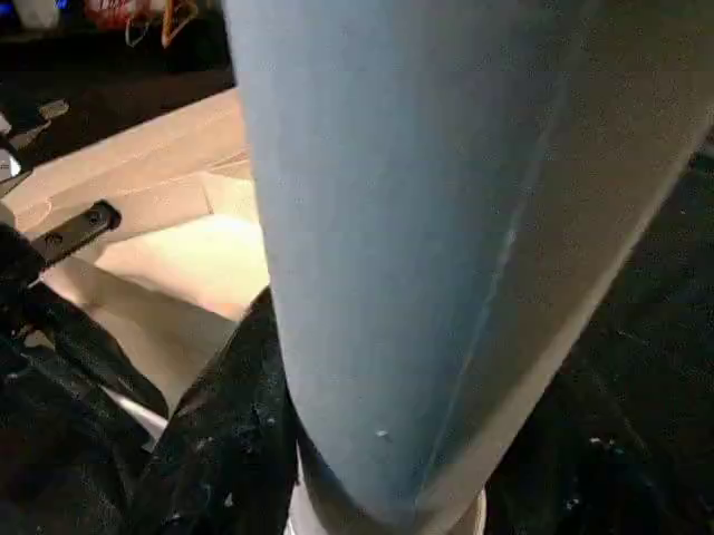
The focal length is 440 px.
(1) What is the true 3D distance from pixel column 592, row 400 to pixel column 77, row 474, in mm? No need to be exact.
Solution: 170 mm
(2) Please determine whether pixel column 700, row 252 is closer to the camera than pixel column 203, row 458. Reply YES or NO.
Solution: NO
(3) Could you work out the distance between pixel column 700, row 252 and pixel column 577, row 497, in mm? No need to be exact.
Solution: Looks like 279 mm.
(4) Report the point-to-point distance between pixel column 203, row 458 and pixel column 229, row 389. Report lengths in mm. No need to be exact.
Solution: approx 11 mm
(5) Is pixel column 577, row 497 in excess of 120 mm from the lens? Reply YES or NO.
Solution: NO
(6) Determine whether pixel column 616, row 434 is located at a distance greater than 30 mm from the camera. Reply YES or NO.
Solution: YES
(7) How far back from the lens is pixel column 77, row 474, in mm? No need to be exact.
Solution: I'd say 156 mm.
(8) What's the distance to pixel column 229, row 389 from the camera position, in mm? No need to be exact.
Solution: Depth: 66 mm.
